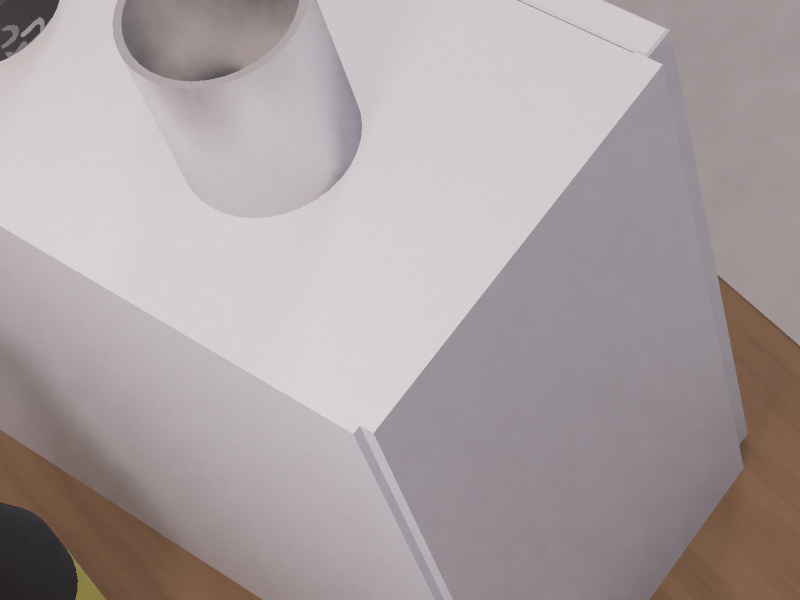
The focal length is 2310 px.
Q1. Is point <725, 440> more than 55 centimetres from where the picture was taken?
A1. yes

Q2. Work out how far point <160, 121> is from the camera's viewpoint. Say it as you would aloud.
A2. seventy-seven centimetres

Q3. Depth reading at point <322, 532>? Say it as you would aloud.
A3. eighty-eight centimetres

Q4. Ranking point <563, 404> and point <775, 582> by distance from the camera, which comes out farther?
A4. point <775, 582>

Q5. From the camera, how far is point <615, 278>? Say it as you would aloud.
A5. eighty-four centimetres

